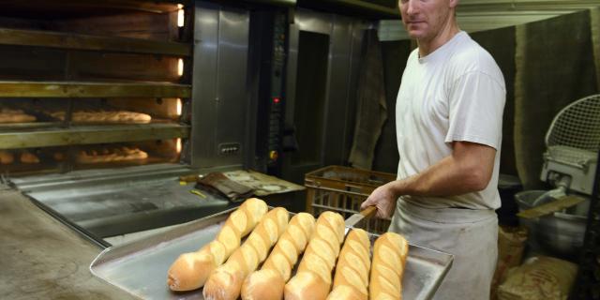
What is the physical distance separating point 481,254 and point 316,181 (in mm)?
1101

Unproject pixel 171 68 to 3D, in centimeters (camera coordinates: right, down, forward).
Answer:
(-81, -51, 298)

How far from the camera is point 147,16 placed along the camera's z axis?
3.04 m

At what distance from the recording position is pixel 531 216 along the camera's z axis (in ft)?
8.42

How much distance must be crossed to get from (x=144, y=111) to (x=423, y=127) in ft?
6.45

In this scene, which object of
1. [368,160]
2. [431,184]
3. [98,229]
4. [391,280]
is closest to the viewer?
[391,280]

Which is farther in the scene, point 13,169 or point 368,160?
point 368,160

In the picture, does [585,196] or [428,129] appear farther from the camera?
[585,196]

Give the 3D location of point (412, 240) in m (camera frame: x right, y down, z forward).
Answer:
(0.44, 0.36, 1.86)

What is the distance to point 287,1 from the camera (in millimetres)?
2697

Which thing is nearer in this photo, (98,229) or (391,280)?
(391,280)

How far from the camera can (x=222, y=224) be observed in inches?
65.0

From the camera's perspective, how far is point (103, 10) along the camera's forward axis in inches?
114

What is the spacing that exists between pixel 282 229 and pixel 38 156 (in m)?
1.59

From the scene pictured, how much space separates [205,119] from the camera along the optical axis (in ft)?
9.75

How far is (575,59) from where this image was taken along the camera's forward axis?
10.9 feet

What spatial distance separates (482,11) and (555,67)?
895 mm

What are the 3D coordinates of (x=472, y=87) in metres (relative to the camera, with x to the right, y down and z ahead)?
(0.55, -0.20, 1.50)

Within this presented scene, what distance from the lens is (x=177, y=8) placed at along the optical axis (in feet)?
9.36

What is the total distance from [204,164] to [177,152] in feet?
0.63

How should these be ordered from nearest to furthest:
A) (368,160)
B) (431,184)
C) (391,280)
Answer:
(391,280), (431,184), (368,160)

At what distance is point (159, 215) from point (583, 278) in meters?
2.43

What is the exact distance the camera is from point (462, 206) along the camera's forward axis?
1726mm
